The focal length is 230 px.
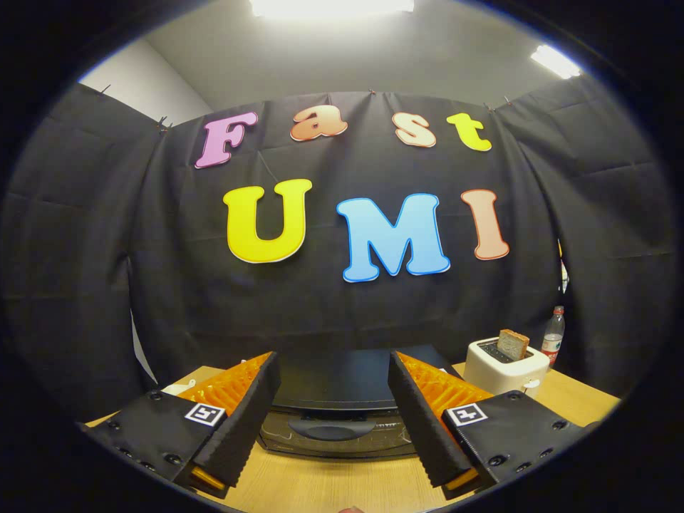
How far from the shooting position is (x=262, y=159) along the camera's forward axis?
28.48 inches

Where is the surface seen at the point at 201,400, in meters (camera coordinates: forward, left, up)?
(0.066, 0.062, -0.073)

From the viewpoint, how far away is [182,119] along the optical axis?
88.1cm

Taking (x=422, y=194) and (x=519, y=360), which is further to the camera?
(x=422, y=194)

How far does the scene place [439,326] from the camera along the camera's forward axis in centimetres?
66.4

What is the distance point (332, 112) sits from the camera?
0.766 m

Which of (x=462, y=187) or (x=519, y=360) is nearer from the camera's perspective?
(x=519, y=360)

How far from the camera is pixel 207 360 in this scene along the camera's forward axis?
24.57 inches

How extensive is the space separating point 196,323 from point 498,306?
107.3 cm

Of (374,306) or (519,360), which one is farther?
(374,306)

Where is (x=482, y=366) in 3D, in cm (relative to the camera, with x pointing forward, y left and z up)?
(34.5, -28.6, -25.3)

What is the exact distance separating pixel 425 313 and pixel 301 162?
0.709 m

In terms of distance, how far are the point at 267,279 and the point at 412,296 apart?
44.6 cm

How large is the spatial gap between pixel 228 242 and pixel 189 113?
1249 mm

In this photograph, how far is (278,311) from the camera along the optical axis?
2.151ft

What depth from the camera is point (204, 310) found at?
2.116 ft

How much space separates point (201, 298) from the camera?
64.9cm

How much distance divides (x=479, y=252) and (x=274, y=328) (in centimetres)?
73.6

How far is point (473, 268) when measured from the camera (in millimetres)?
687

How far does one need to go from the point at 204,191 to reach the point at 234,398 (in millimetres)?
845

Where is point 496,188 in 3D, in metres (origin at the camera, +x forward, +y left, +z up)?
(0.722, -0.614, 0.313)
